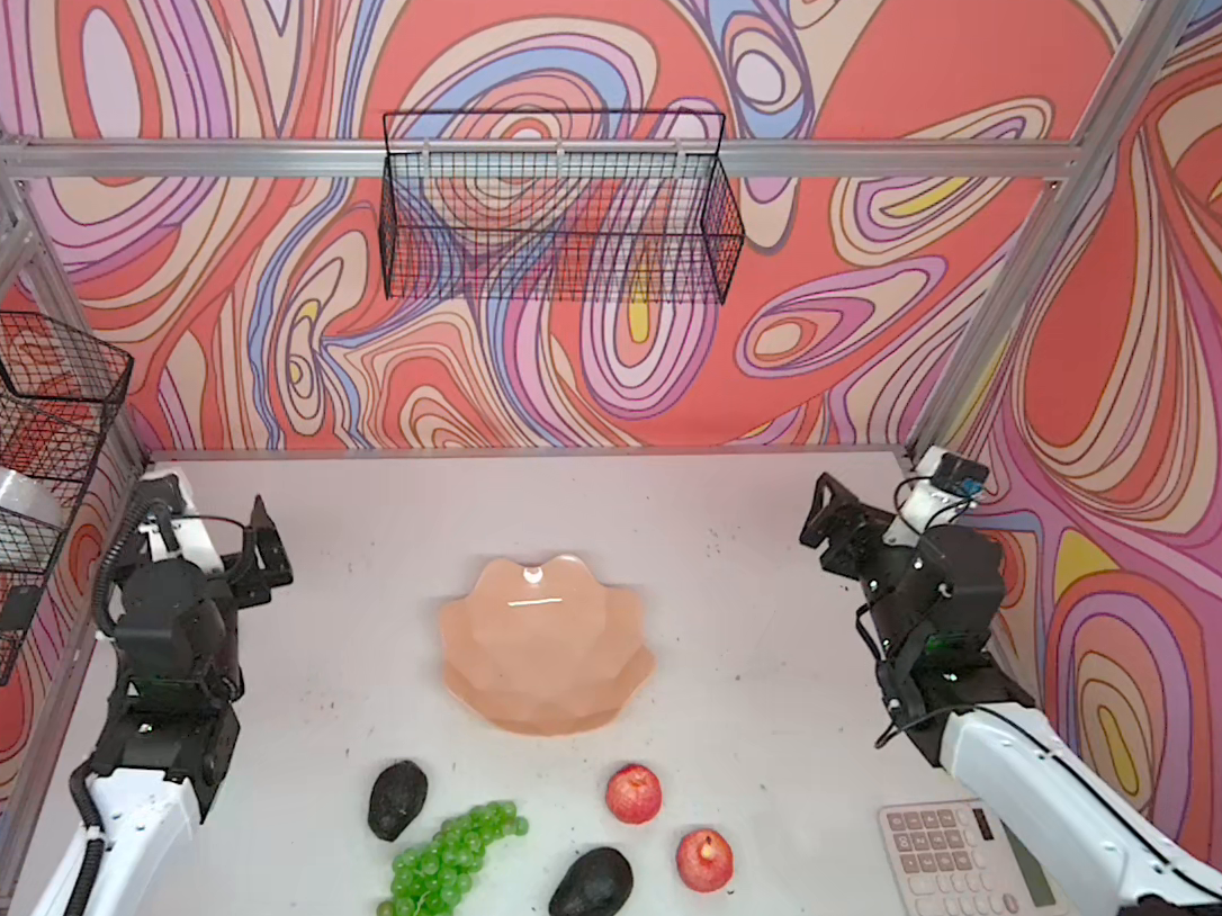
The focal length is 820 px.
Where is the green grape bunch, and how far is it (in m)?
(429, 879), 0.798 m
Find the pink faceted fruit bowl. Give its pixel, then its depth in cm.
(551, 647), 100.5 cm
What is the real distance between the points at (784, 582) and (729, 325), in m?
0.36
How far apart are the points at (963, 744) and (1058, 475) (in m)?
0.57
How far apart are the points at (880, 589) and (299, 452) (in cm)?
86.8
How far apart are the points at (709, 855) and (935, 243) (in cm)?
79.2
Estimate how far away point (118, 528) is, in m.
1.20
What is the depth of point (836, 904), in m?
0.83
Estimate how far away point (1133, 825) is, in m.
0.48
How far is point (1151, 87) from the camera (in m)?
0.86
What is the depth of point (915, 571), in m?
0.64
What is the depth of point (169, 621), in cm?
55.5
